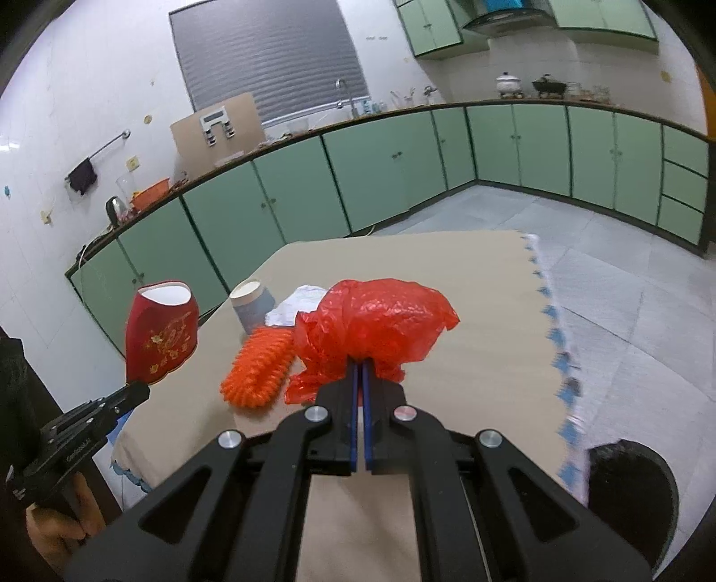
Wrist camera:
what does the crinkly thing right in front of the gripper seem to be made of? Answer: thin plastic
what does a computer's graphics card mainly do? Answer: renders images for the display
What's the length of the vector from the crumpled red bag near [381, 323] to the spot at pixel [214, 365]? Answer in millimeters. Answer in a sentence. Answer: They're about 353 mm apart.
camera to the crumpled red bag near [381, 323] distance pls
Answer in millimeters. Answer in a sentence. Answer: It's about 101 mm away.
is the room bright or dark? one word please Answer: bright
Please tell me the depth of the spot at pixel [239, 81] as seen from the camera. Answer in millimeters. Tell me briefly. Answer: Approximately 1389 mm.
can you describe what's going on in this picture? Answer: a black gripper is reaching over a table covered with a tan cloth, with several things lying on it, including a bumpy orange object. behind it is a kitchen with a long run of pale green cabinets and a grey tiled floor. on the left, a hand is by another black tool that's holding up a dark red item with gold decoration.
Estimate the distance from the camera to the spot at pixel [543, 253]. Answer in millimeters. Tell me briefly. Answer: About 1156 mm.
